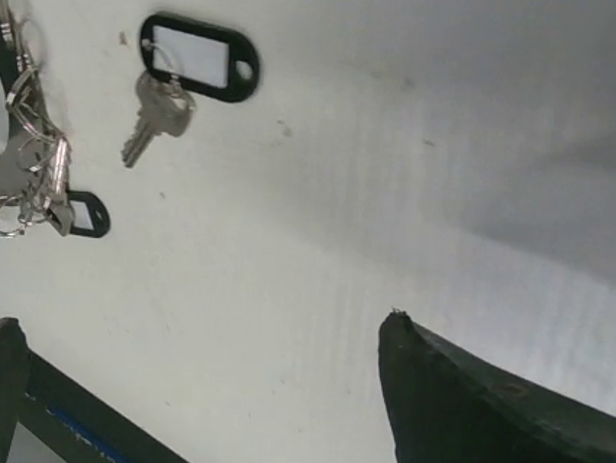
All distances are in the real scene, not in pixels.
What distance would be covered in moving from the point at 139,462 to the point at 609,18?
1.175 feet

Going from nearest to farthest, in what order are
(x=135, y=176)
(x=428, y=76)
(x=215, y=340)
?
(x=428, y=76) → (x=135, y=176) → (x=215, y=340)

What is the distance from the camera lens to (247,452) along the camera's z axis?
29.8cm

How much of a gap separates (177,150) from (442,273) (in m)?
0.10

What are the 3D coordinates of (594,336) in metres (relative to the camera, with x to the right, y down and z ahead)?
(0.071, 0.026, 0.168)

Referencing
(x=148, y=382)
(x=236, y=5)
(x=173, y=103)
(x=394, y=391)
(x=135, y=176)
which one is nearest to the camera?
(x=394, y=391)

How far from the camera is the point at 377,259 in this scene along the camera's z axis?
0.642ft

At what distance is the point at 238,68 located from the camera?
7.52 inches

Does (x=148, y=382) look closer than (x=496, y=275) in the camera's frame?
No

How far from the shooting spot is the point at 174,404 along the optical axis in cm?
31.9

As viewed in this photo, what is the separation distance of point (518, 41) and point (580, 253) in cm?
5.2

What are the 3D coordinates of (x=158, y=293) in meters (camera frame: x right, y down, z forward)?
(-0.068, 0.028, 0.277)

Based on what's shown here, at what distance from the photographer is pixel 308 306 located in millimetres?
224

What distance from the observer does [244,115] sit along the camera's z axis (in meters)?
0.20

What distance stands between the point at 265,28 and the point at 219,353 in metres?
0.15

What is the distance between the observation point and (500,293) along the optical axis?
0.582 feet

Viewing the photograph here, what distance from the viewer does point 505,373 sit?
0.11 metres

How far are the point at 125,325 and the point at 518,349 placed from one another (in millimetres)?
199

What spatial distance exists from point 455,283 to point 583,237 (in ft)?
0.12

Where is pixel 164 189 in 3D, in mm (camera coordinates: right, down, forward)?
(-56, -16, 241)

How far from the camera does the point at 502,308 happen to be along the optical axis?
18.0 cm

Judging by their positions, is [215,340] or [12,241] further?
[12,241]

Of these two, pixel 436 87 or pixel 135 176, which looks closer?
pixel 436 87
